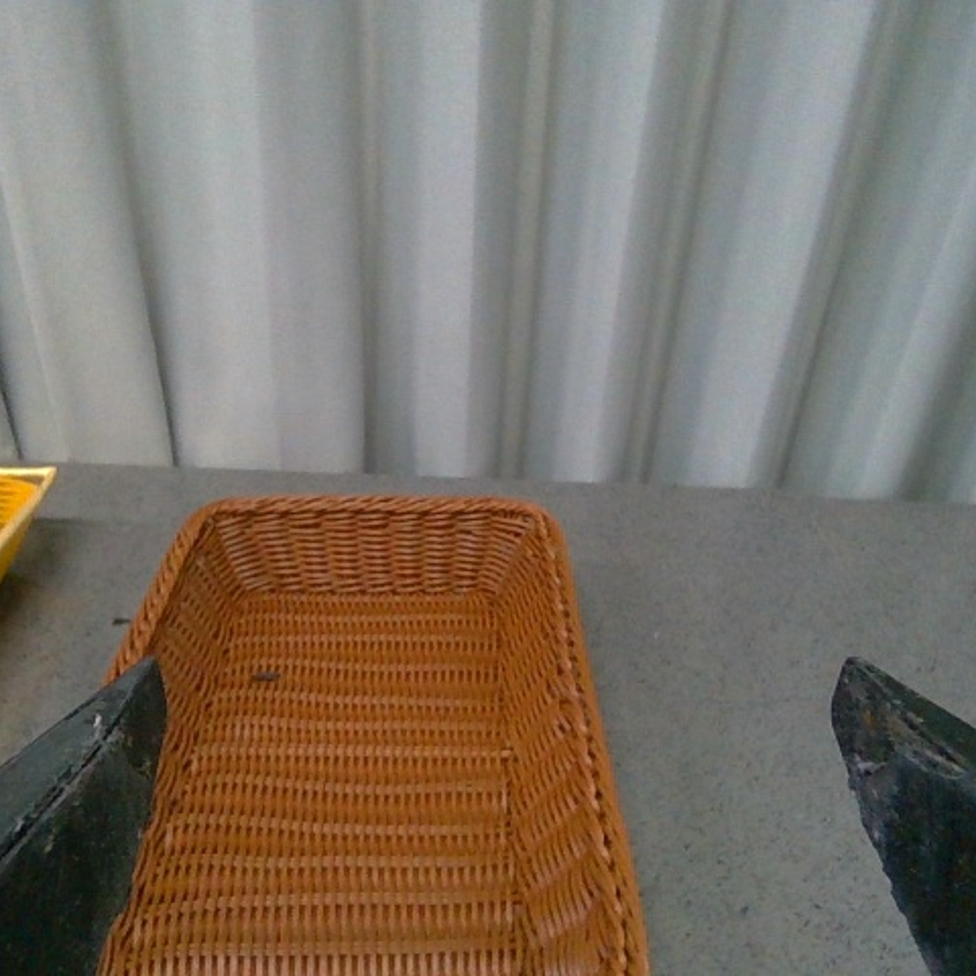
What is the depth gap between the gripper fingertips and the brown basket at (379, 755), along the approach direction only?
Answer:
About 23.1 cm along the axis.
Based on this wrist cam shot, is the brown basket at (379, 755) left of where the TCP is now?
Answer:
Yep
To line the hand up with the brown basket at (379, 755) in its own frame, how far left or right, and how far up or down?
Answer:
Shift 3.0 cm to the left and 26.8 cm down.
